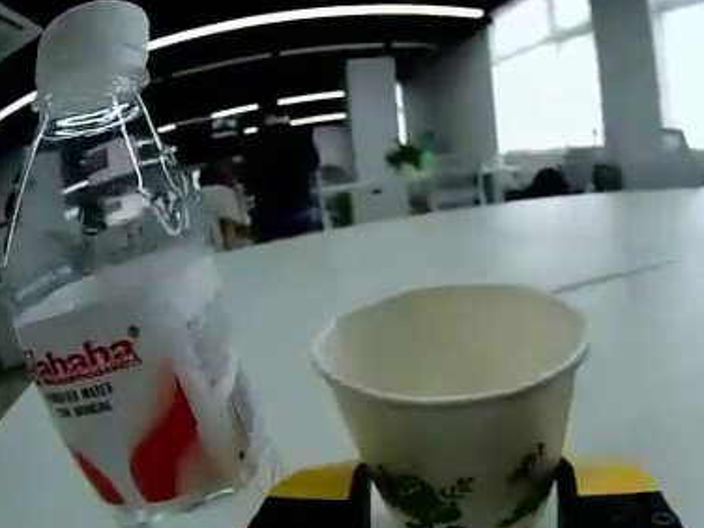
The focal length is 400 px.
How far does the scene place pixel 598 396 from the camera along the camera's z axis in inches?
6.62

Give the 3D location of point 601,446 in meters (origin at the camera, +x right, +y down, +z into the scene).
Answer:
(0.105, 0.080, 0.133)

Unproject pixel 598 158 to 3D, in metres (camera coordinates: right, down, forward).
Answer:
(1.630, -0.767, 2.265)

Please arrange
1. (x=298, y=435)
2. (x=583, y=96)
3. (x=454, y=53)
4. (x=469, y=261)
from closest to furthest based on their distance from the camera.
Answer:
1. (x=298, y=435)
2. (x=469, y=261)
3. (x=583, y=96)
4. (x=454, y=53)

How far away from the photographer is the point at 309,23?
13.790ft

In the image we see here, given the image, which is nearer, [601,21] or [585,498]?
[585,498]

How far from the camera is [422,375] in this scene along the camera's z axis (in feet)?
0.405

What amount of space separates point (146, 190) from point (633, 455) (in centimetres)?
19.1

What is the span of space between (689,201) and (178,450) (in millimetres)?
1086

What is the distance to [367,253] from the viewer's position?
59.9 centimetres

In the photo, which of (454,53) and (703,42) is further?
(454,53)

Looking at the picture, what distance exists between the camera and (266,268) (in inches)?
24.76

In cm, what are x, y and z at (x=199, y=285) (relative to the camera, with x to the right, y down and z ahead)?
(-3.5, 0.4, 8.5)

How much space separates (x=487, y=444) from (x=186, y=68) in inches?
213.38

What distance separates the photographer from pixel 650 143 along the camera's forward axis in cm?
114.2

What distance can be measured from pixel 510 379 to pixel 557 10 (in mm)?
3934

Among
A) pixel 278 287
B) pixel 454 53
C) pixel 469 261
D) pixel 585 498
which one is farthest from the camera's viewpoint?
pixel 454 53

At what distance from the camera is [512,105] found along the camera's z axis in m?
3.741

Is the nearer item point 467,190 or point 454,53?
point 467,190

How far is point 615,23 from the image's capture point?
6.920ft

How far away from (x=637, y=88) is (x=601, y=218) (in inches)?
96.20

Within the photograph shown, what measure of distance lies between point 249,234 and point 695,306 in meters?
2.499

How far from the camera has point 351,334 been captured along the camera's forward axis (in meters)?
0.117
